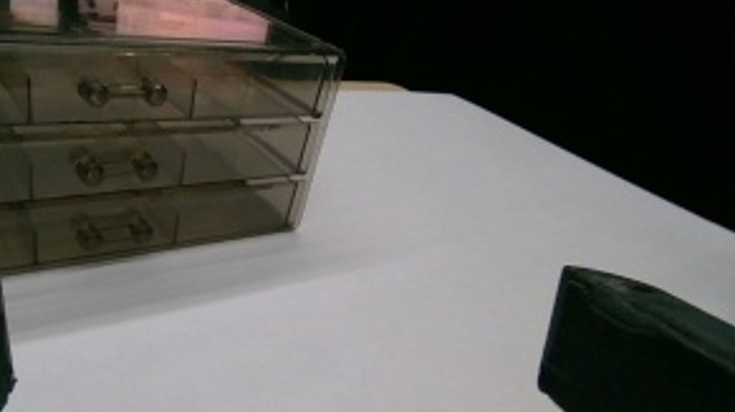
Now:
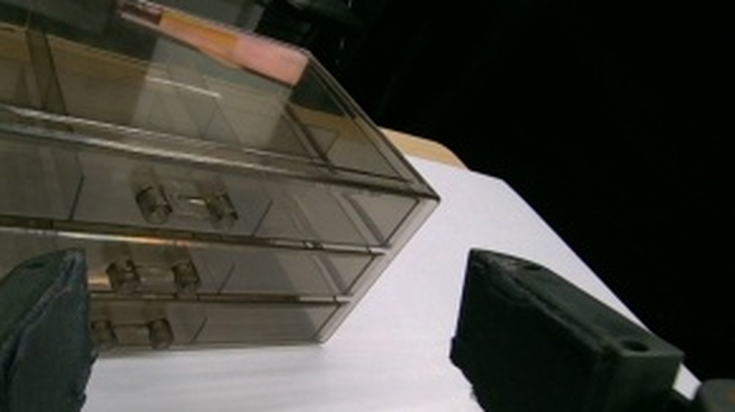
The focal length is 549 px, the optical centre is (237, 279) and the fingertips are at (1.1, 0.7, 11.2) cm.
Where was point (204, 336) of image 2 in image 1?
[183, 234]
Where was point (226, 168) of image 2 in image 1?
[144, 50]
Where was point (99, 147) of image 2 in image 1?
[34, 43]
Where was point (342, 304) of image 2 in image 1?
[298, 183]
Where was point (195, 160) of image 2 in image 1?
[114, 43]
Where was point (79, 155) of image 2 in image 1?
[19, 54]
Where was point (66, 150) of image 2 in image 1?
[8, 51]
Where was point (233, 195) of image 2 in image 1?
[159, 77]
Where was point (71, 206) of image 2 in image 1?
[27, 107]
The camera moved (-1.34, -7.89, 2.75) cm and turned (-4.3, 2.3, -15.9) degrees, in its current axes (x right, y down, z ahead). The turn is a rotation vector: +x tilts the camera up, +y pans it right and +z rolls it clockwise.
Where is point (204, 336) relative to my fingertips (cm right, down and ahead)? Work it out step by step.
In image 1: (183, 234)
Lens distortion: small
Without the rotation = (183, 234) rotated by (4.3, -2.3, 15.9) degrees = (181, 176)
Shift in y = 176 - 336 = -160 px
Pixels from centre = 176 - 279 = -103 px
Depth = (focal length × move down - pixels from centre × move ahead) / shift = (549 × (-7.89) - (-103) × 2.75) / (-160) = (-4331.61 - (-283.25)) / (-160) = -4048.36 / (-160) = 25.3 cm
Right of the camera = (x - centre x) × depth / focal length = (204 - 237) × 25.3 / 549 = -1.5 cm
Down from the camera = (y - centre y) × depth / focal length = (336 - 279) × 25.3 / 549 = 2.6 cm
Offset = (right, down, depth) - fingertips = (-1.5, 2.6, 25.3) - (1.1, 0.7, 11.2) = (-2.6, 1.9, 14.1) cm
If I closed now, would that point be between the fingertips? no
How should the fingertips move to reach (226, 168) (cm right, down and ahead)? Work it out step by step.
In image 1: (144, 50)
Lens distortion: small
Without the rotation = (144, 50) rotated by (4.3, -2.3, 15.9) degrees = (193, -22)
Shift in y = -22 - 168 = -190 px
Pixels from centre = -22 - 279 = -301 px
Depth = (focal length × move down - pixels from centre × move ahead) / shift = (549 × (-7.89) - (-301) × 2.75) / (-190) = (-4331.61 - (-827.75)) / (-190) = -3503.86 / (-190) = 18.4 cm
Right of the camera = (x - centre x) × depth / focal length = (226 - 237) × 18.4 / 549 = -0.4 cm
Down from the camera = (y - centre y) × depth / focal length = (168 - 279) × 18.4 / 549 = -3.7 cm
Offset = (right, down, depth) - fingertips = (-0.4, -3.7, 18.4) - (1.1, 0.7, 11.2) = (-1.5, -4.4, 7.2) cm
If I closed now, would that point be between the fingertips? no
